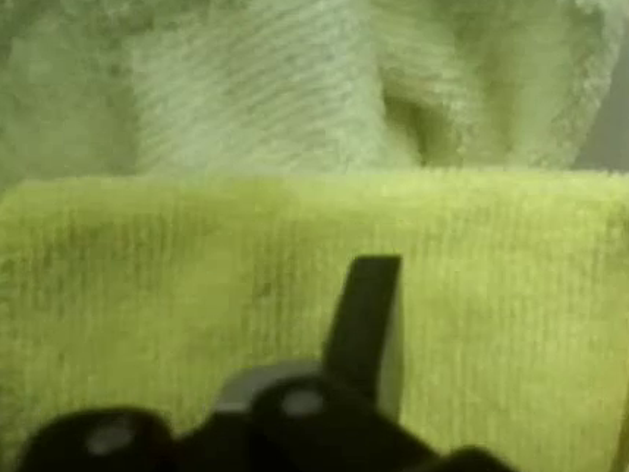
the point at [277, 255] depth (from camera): 16.2 centimeters
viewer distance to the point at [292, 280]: 16.3 centimeters
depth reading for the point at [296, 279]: 16.3 centimeters
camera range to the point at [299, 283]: 16.3 centimeters
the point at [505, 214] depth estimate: 15.6 centimeters
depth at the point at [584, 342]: 15.8 centimeters
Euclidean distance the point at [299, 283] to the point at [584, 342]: 4.3 centimeters
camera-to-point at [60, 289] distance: 16.9 centimeters
